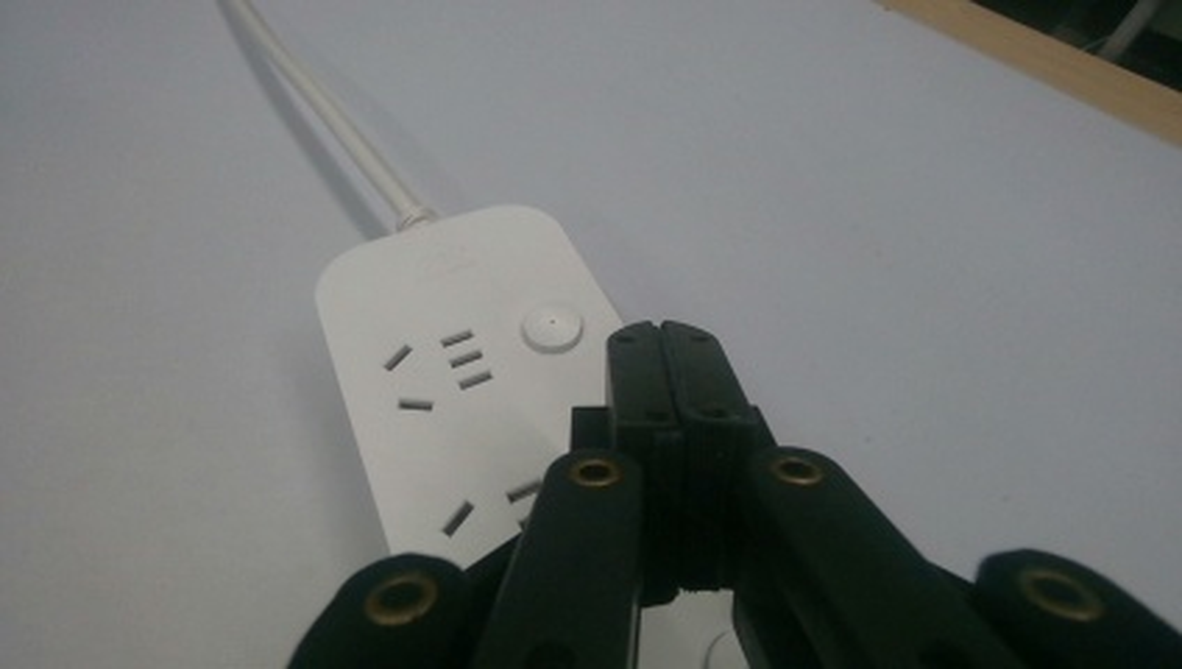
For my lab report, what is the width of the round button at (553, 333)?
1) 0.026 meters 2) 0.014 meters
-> 2
